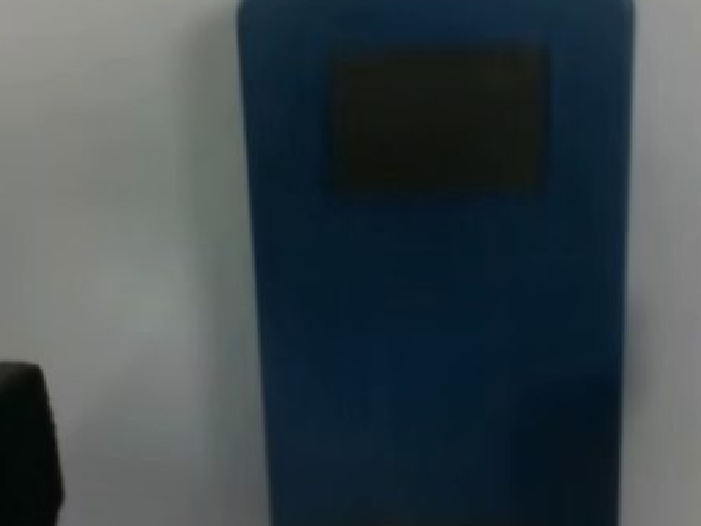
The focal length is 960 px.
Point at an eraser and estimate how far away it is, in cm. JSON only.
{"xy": [435, 285], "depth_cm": 12.8}
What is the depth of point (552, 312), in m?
0.129
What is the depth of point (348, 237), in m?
0.128
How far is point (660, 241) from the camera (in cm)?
15.0
